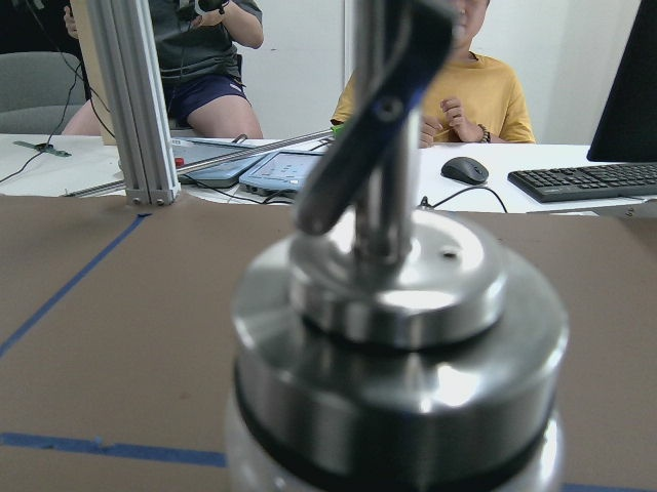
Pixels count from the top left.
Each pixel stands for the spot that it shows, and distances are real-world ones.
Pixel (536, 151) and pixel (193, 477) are forty-six inches apart.
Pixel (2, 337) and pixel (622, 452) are nineteen inches apart.
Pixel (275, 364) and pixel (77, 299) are sixteen inches apart.
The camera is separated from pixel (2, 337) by sixteen inches.
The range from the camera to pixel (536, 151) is forty-seven inches.
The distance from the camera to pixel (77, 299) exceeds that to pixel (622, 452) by six inches.
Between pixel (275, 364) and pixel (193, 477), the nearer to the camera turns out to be pixel (275, 364).
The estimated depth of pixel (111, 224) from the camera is twenty-three inches.
